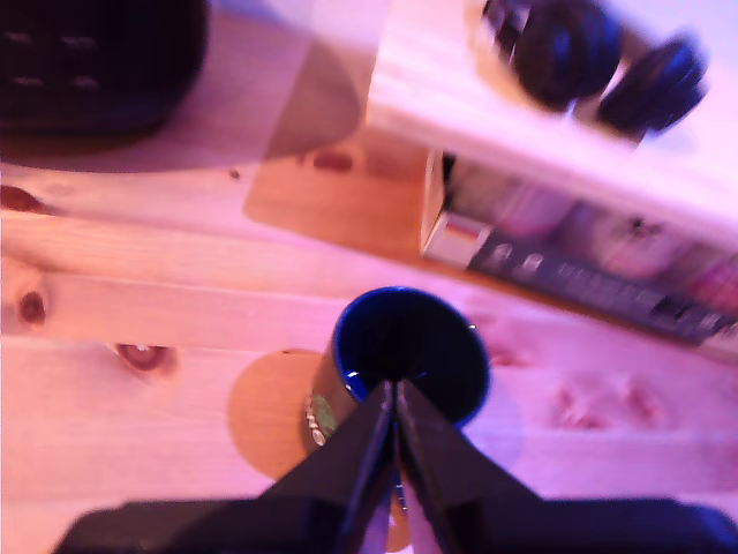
Q1. Quick one: depth of the blue coffee cup located at (407, 351)? Measure in meters.
A1. 0.320

Q2. What is the true 3D distance from the blue coffee cup located at (407, 351) to the spot at pixel (75, 91)? Measure in meters.
A2. 0.276

Q3. Range to the spot at pixel (300, 468)? Measure in meters.
A3. 0.089

Q4. What's the camera's distance to the spot at pixel (483, 20)? Measure in meters.
A4. 0.432

Q5. Which one is more in the foreground, the spot at pixel (384, 395) or the spot at pixel (639, 297)?
A5. spot at pixel (384, 395)

Q6. Let me know the depth of the spot at pixel (589, 148). Measure in meters.
A6. 0.358

Q7. how far is it the spot at pixel (300, 468) to the spot at pixel (639, 297)
Measure in meters.
A7. 0.419

Q8. please estimate depth for the spot at pixel (75, 91)
Measure in meters.
A8. 0.344

